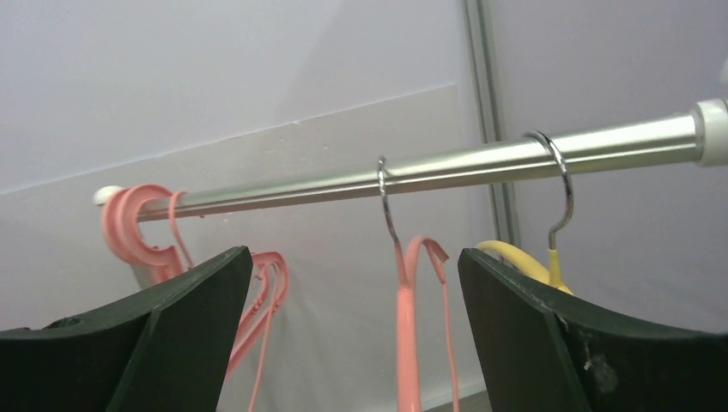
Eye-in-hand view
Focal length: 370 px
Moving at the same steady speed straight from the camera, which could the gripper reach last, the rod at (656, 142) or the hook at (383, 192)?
the hook

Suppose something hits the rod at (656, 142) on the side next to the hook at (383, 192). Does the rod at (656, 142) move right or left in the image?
right

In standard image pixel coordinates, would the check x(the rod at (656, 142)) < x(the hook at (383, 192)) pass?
no

